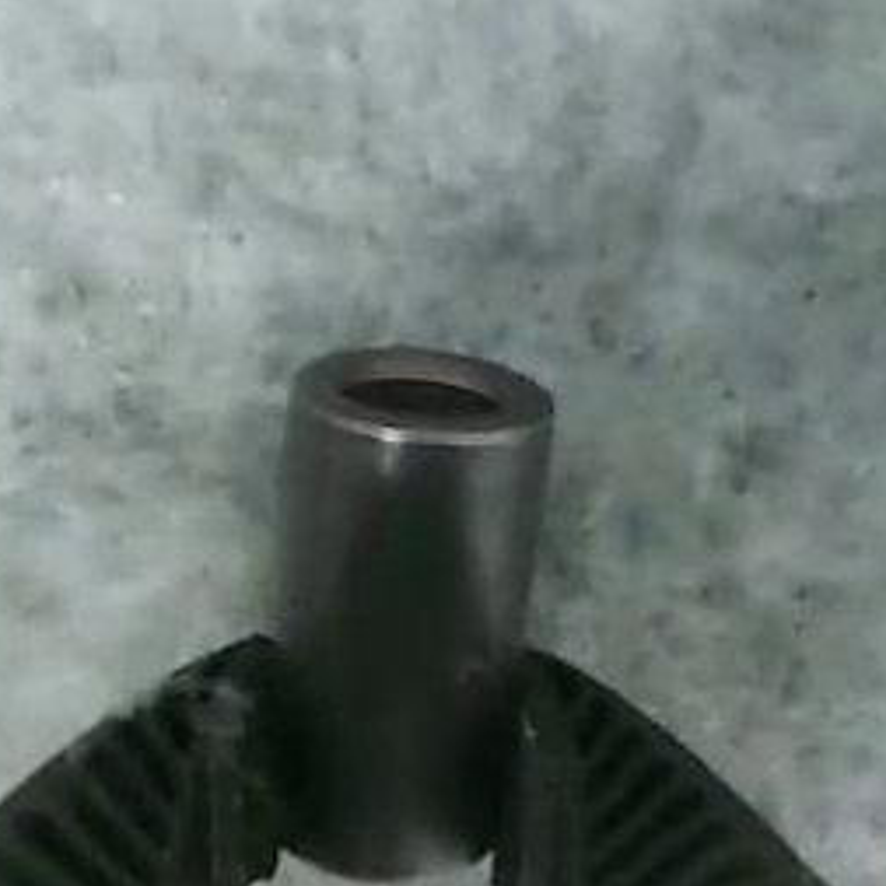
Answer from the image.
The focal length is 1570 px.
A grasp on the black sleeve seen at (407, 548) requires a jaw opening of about 2cm.
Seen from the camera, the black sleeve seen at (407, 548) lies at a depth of 11cm.
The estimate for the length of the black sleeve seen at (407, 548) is 4cm.
